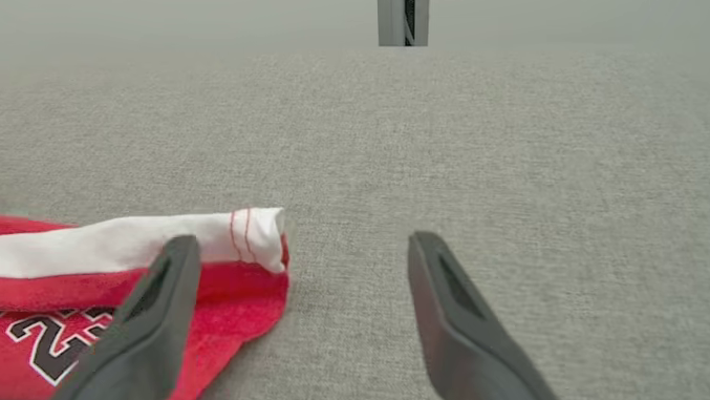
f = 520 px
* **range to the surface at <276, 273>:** 18.2 cm
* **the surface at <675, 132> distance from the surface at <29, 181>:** 34.7 cm
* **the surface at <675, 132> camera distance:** 28.0 cm
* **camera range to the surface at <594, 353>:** 18.0 cm
